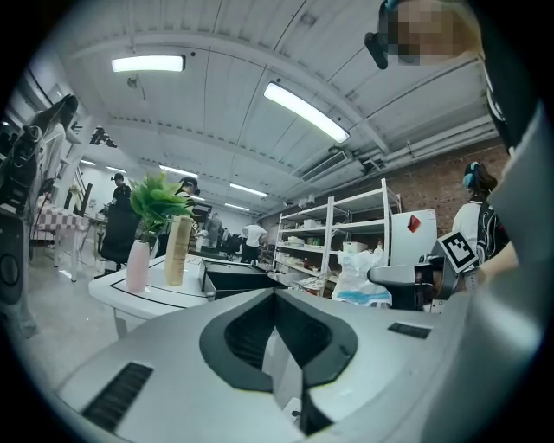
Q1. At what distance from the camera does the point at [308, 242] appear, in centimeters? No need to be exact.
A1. 317 centimeters

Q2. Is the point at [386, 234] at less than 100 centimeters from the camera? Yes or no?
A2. No

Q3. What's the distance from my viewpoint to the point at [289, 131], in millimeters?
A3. 2129 millimeters

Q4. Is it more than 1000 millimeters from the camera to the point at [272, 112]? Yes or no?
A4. Yes

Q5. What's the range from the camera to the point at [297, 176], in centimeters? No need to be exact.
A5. 328 centimeters

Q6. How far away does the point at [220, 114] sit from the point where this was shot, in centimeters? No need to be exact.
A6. 185 centimeters

